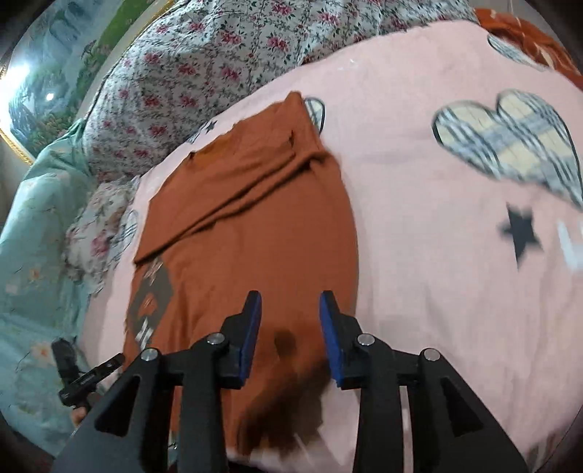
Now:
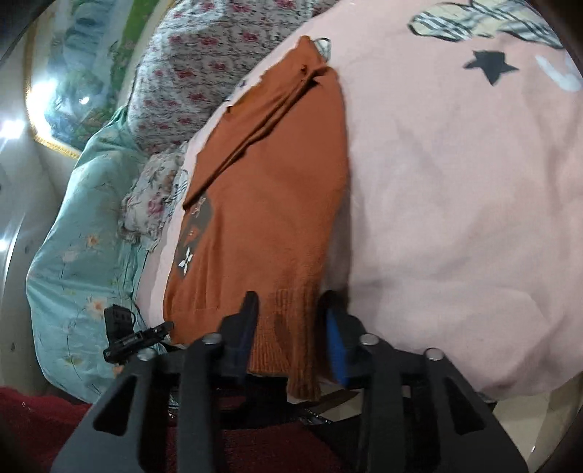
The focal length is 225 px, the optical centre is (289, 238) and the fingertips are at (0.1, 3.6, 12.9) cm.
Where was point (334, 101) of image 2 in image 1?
[336, 206]
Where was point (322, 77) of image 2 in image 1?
[320, 166]
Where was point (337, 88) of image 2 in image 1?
[341, 191]
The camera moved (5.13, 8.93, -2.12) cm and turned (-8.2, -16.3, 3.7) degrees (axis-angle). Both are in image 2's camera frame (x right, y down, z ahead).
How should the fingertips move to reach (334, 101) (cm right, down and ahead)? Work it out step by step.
Same point in image 1: (336, 206)
Lens distortion: too large to triangulate
Estimated depth ≈ 19.4 cm
Right of the camera ≈ 4.6 cm
Down from the camera ≈ -14.0 cm
From the fingertips = (right, down, depth) − fingertips = (4.6, -14.0, 19.4) − (0.1, 3.6, 12.9) = (4.5, -17.6, 6.5) cm
Between the fingers? no
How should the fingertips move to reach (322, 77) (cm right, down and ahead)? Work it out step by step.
Same point in image 1: (320, 166)
Lens distortion: too large to triangulate
Estimated depth ≈ 22.0 cm
Right of the camera ≈ 4.0 cm
Down from the camera ≈ -19.7 cm
From the fingertips = (right, down, depth) − fingertips = (4.0, -19.7, 22.0) − (0.1, 3.6, 12.9) = (3.9, -23.3, 9.1) cm
Between the fingers? no
